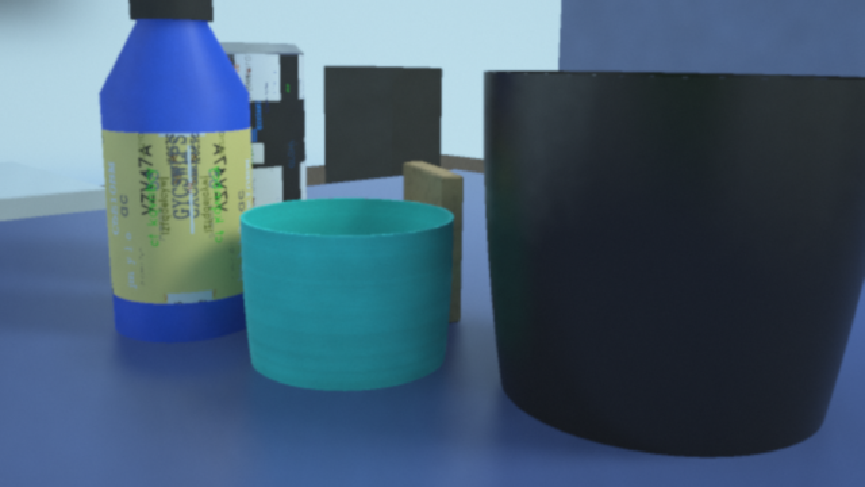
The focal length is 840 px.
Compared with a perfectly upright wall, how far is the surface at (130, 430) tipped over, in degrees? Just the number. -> 90
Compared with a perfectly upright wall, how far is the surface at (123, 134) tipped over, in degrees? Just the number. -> 1
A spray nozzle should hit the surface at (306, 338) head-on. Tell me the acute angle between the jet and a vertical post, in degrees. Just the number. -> 87
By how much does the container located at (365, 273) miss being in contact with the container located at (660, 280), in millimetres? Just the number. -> 13
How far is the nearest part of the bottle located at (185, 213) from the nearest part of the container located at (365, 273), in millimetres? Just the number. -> 14
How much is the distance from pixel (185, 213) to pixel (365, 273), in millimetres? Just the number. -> 83
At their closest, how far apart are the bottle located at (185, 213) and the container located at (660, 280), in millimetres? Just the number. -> 97
